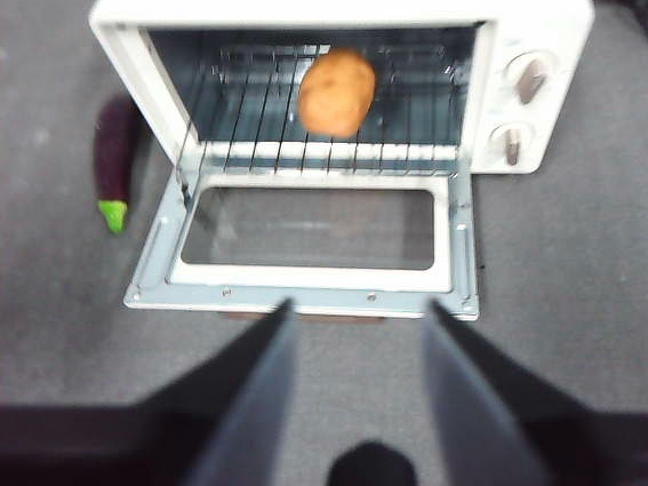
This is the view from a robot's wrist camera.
The breadth of the orange-brown potato @ (337, 86) is about 6.1 centimeters.
Between the oven @ (352, 225) and the orange-brown potato @ (337, 86), the distance is 14.7 centimeters.
The distance between the camera and the oven @ (352, 225) comes out to 51.1 centimeters.
